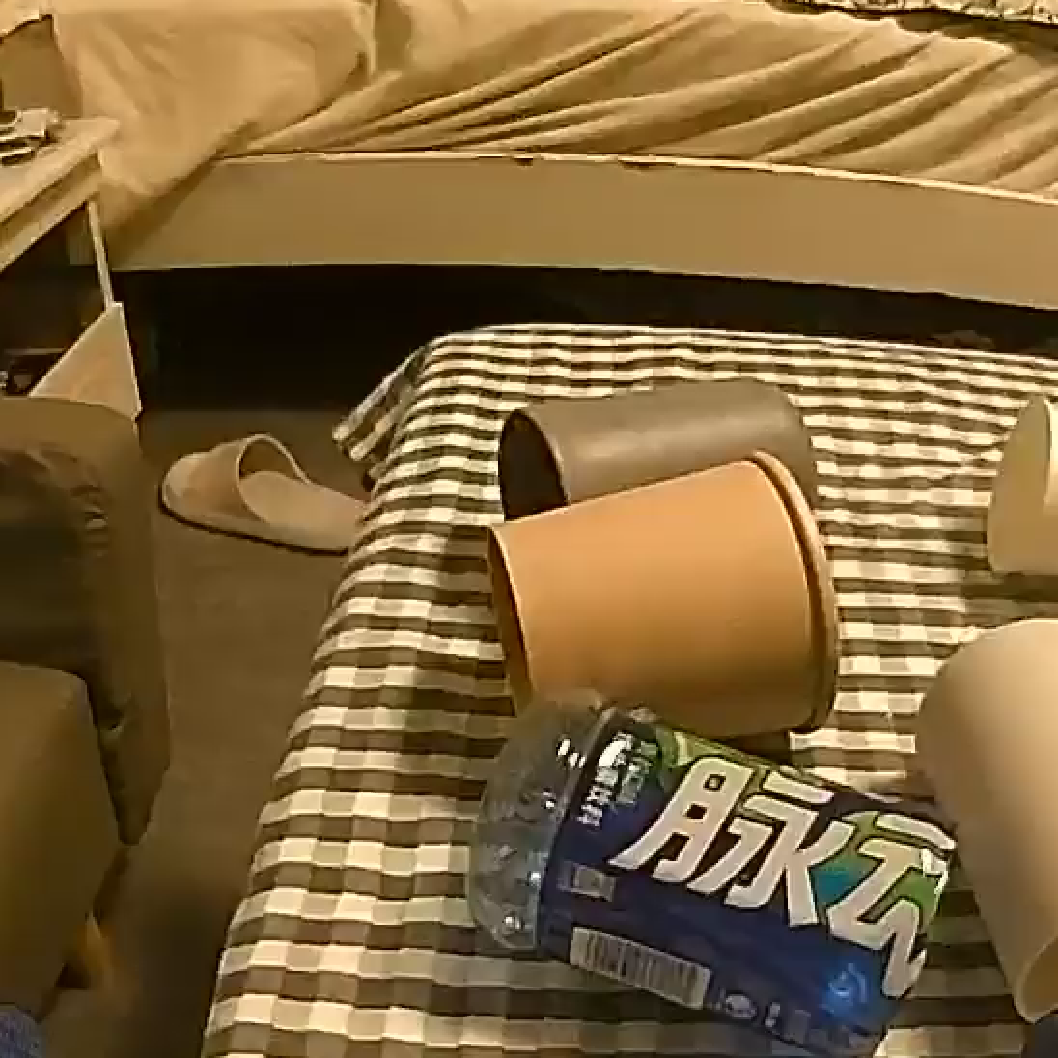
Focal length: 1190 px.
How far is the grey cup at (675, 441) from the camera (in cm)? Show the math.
Real span ≈ 11.0 cm
Edges: (500, 459), (803, 428)
Span in the image = √((803 − 500)² + (459 − 428)²) = 305 px
Distance from the camera = focal length × real span / span in the image = 1190 × 11.0 / 305 = 42.9 cm
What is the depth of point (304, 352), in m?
1.662
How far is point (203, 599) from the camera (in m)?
1.262
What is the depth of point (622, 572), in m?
0.329
